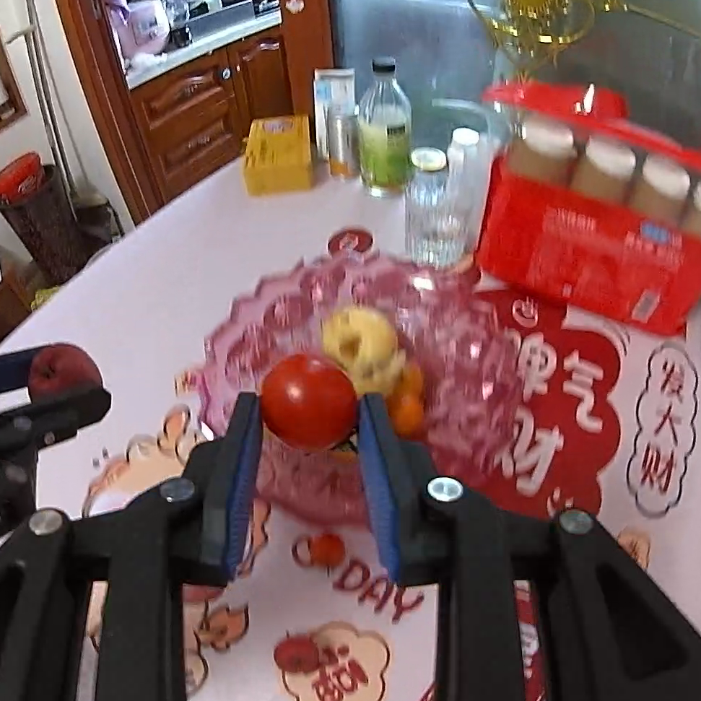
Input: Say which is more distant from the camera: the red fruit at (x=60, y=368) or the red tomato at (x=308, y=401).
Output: The red fruit.
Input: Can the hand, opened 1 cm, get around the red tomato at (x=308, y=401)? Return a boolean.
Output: False
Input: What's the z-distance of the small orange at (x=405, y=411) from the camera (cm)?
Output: 35.8 cm.
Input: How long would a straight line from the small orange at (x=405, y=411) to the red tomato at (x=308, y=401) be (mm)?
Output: 272 mm.
